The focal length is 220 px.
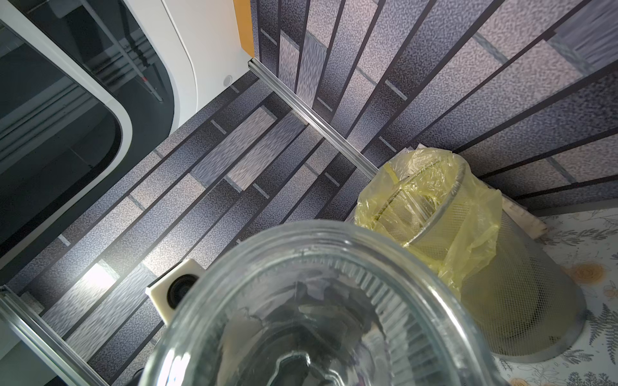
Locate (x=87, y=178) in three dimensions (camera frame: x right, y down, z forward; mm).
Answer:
(-1892, -129, 1818)

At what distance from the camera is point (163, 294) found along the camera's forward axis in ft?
0.45

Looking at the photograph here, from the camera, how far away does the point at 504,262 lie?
304mm

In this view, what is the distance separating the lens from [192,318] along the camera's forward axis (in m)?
0.07

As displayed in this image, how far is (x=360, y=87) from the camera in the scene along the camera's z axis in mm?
631

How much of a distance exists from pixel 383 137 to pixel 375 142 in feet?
0.16

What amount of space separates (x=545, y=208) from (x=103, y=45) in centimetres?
246.2

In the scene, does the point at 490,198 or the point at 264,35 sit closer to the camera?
the point at 490,198

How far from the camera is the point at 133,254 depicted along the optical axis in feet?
2.18

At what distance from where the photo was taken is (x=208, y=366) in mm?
87

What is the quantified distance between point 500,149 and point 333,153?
512mm

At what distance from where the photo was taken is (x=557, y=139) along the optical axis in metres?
0.41

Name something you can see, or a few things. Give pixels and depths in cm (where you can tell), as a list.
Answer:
- yellow bag [477, 237]: 28.2 cm
- jar [318, 300]

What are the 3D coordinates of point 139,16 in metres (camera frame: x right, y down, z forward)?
(-1.152, -1.112, 1.441)

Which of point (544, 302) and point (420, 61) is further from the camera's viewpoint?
point (420, 61)

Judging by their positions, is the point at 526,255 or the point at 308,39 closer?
the point at 526,255

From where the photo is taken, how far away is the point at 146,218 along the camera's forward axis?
0.69 meters

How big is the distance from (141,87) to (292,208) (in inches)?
79.55
